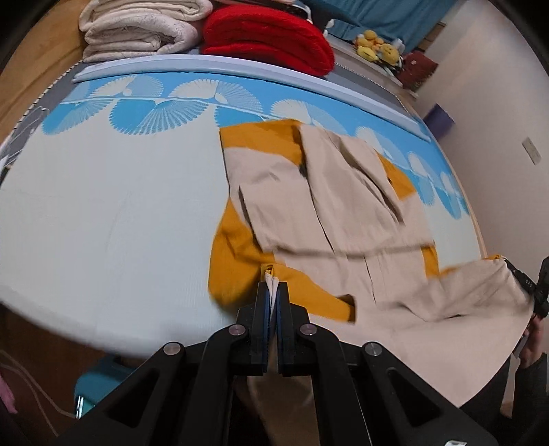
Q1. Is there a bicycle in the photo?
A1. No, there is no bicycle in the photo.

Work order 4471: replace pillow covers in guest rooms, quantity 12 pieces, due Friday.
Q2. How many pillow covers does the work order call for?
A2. The work order calls for 12 pieces.

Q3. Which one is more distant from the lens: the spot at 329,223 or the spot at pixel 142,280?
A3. spot at 329,223

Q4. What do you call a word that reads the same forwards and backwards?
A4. A word that reads the same both ways is called a palindrome.

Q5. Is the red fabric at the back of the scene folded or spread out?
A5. The red fabric is folded.

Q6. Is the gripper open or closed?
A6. It looks closed.

